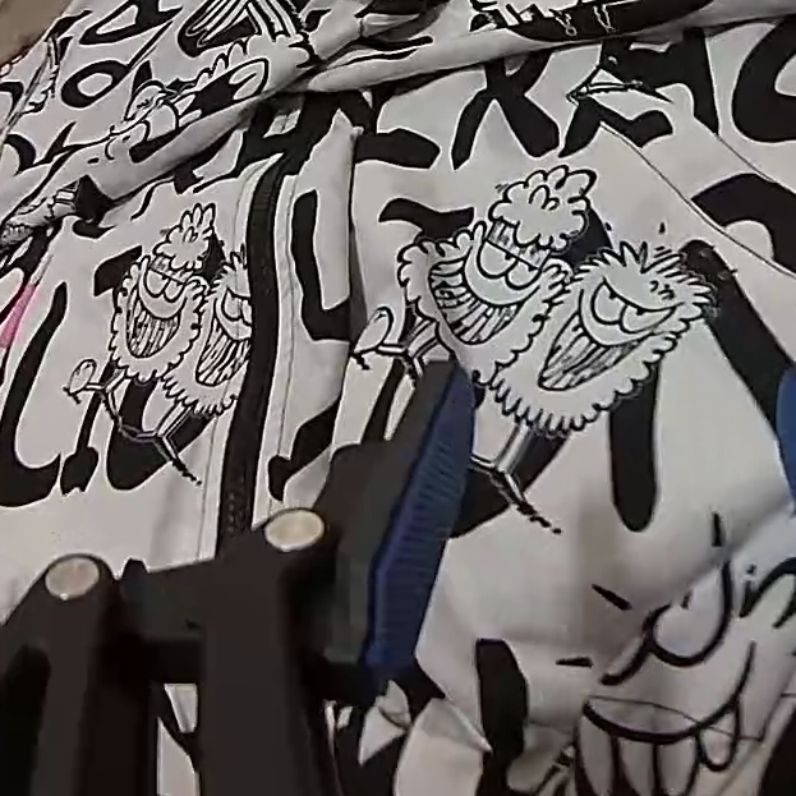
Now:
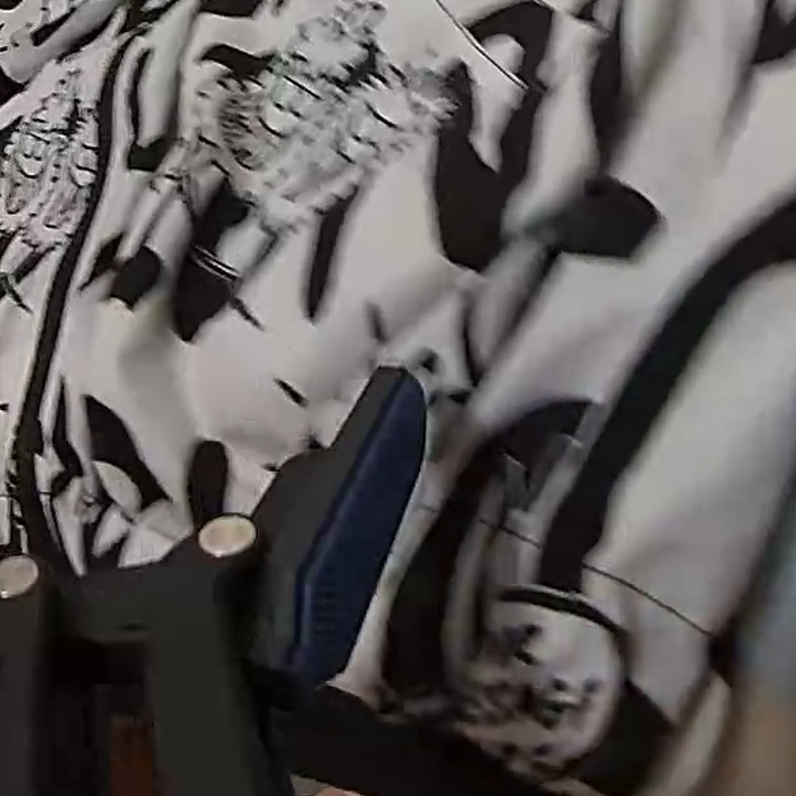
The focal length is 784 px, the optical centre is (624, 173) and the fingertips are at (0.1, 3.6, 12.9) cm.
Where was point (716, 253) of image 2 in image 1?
out of view
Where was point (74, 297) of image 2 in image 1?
[267, 476]
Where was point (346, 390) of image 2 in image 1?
[681, 592]
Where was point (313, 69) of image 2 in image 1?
[526, 238]
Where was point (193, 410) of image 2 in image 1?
[465, 609]
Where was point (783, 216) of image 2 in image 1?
out of view
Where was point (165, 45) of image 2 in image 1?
[329, 191]
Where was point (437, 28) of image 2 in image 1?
[664, 202]
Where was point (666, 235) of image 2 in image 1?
out of view
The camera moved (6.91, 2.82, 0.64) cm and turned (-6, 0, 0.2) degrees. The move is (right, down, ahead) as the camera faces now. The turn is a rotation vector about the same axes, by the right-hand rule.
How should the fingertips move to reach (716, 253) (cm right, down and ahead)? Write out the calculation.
Same point in image 1: out of view, so can't triangulate
Depth ~ 13.5 cm
Right of the camera = (x - centre x) * depth / focal length = (716 - 624) * 13.5 / 784 = 1.6 cm
Down from the camera = (y - centre y) * depth / focal length = (253 - 173) * 13.5 / 784 = 1.4 cm
Offset = (right, down, depth) - fingertips = (1.6, 1.4, 13.5) - (0.1, 3.6, 12.9) = (1.5, -2.2, 0.6) cm
Would the fingertips close on that exact spot? no
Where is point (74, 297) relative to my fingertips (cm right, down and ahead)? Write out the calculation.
Same point in image 1: (267, 476)
Lens distortion: too large to triangulate
Depth ~ 19.2 cm
Right of the camera ~ -16.6 cm
Down from the camera ~ 3.7 cm
Offset = (right, down, depth) - fingertips = (-16.6, 3.7, 19.2) - (0.1, 3.6, 12.9) = (-16.7, 0.1, 6.3) cm
Would the fingertips close on that exact spot? no
